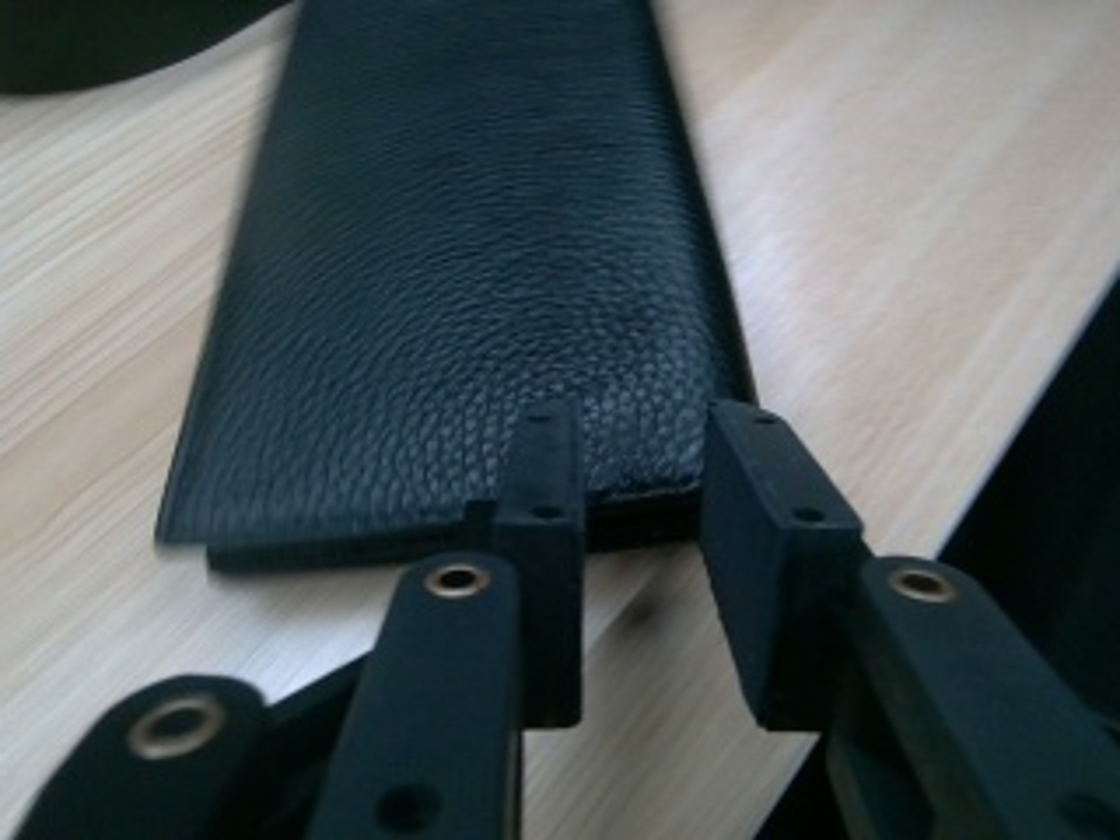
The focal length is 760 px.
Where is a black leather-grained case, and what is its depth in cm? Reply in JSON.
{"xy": [474, 274], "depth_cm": 14.6}
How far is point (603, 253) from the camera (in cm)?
14.6
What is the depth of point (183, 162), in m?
0.196
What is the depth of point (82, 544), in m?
0.139
